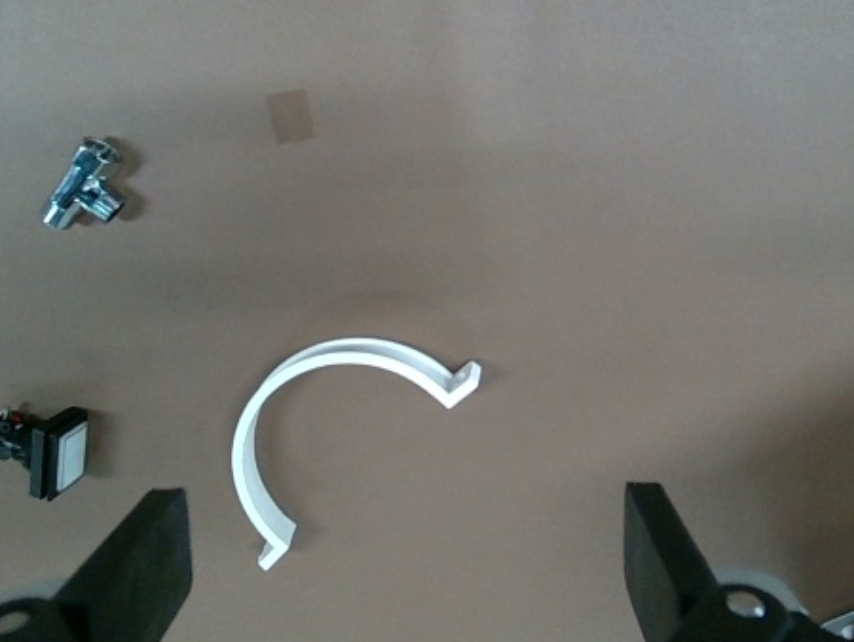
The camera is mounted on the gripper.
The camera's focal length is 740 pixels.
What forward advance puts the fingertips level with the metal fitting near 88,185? around 271 mm
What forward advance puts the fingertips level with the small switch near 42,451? around 280 mm
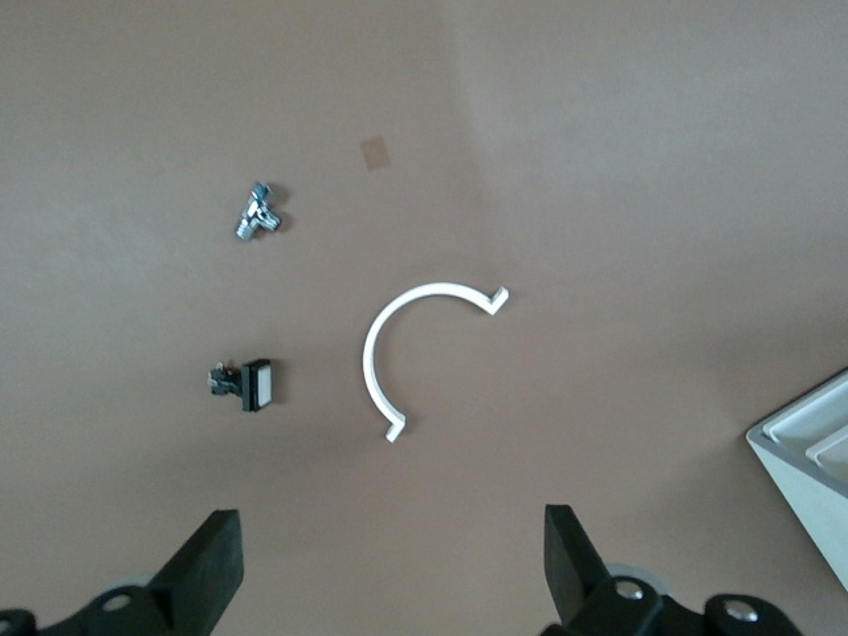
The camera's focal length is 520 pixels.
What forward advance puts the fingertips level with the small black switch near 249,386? around 351 mm
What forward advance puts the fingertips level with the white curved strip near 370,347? around 365 mm
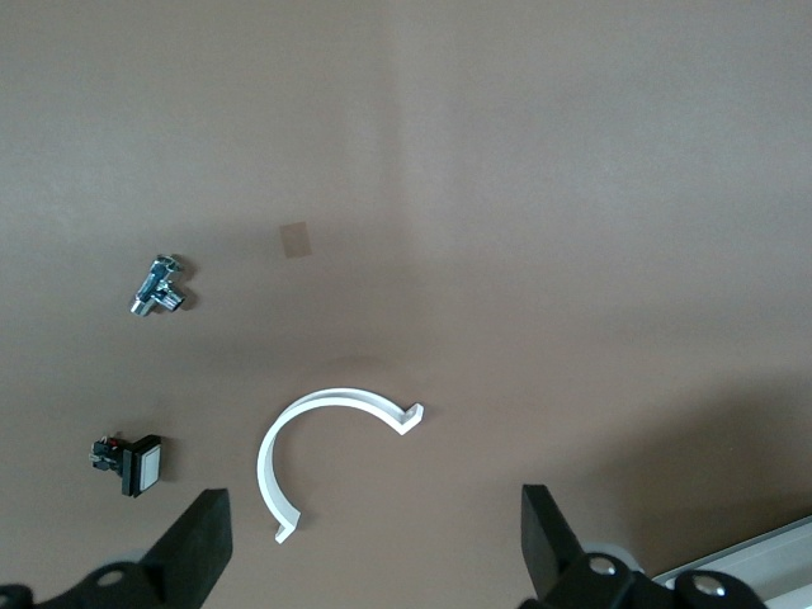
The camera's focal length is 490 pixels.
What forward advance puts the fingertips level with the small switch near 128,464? around 281 mm
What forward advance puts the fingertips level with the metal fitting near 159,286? around 271 mm
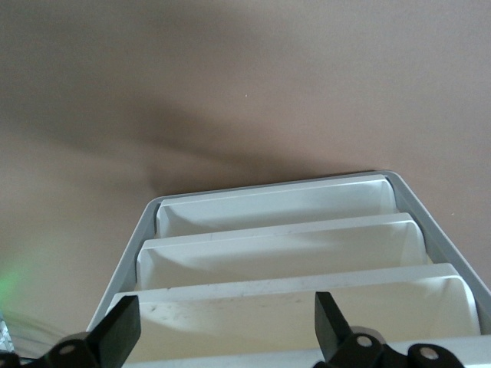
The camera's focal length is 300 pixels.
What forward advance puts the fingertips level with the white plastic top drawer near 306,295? around 41 mm
